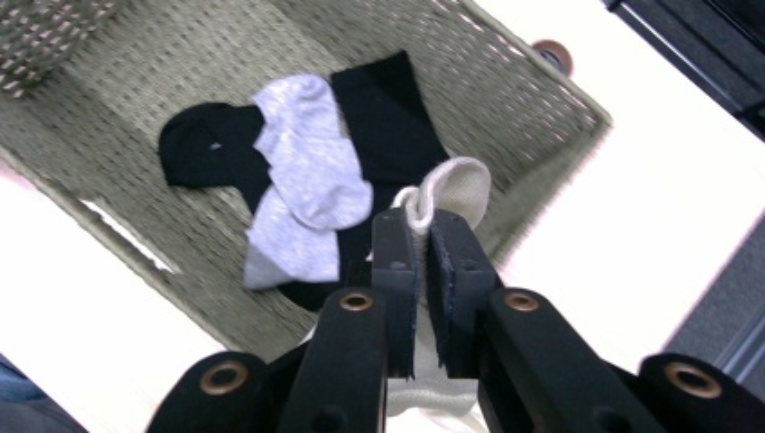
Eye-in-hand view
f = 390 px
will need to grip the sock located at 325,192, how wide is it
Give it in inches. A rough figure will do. 3 inches
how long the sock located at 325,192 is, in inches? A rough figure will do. 5 inches
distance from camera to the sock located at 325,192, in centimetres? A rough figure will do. 32 centimetres
